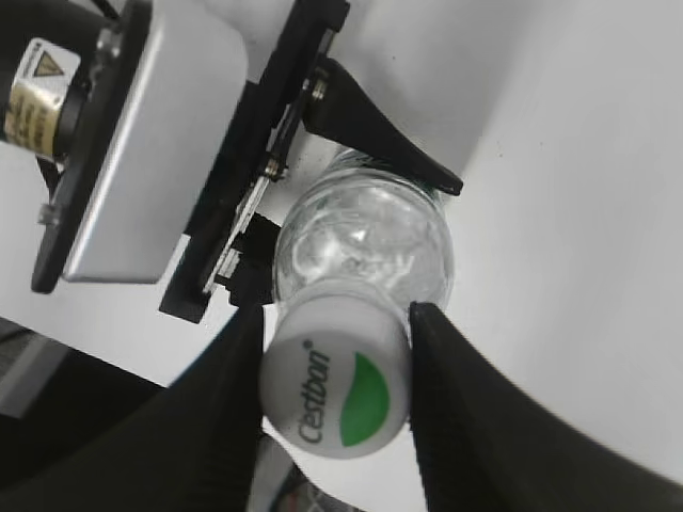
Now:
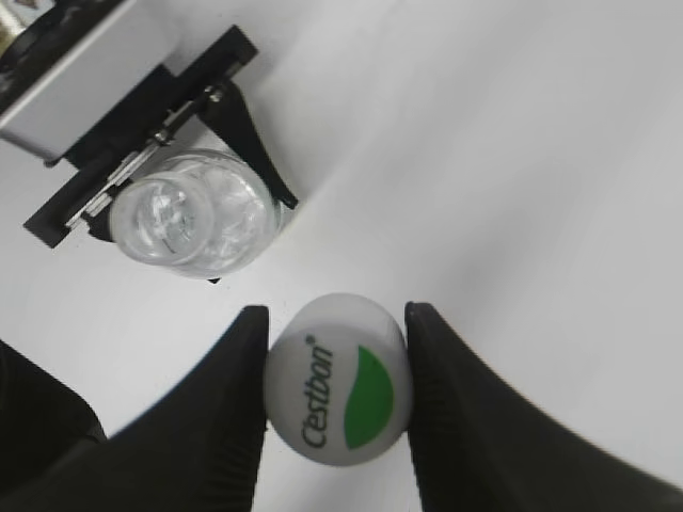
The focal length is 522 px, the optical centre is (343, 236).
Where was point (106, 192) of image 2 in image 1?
[232, 247]
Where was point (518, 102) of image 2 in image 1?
out of view
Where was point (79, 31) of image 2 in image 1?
[115, 112]
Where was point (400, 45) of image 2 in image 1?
out of view
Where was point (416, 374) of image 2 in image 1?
on the gripper
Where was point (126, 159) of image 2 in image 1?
[241, 204]
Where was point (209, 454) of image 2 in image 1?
on the gripper
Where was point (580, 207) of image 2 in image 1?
out of view
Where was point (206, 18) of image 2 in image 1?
out of view
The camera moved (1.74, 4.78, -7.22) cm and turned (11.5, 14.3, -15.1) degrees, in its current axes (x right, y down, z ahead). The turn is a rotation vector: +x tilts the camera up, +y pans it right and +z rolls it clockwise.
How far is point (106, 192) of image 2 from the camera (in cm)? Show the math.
Same point in image 1: (232, 247)
Lens distortion: small
Corrected for the turn = (232, 247) rotated by (-11.5, -14.3, 15.1) degrees = (69, 307)
Disparity in y = 307 - 192 = 115 px
Pixels from centre = 307 - 236 = 71 px
Depth = (focal length · move down - pixels from centre · move ahead) / disparity = (522 · 4.78 - 71 · (-7.22)) / 115 = (2495.16 - (-512.62)) / 115 = 3007.78 / 115 = 26.2 cm
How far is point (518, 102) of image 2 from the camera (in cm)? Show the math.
Same point in image 1: out of view, so can't triangulate
Depth by eye ≈ 33.3 cm
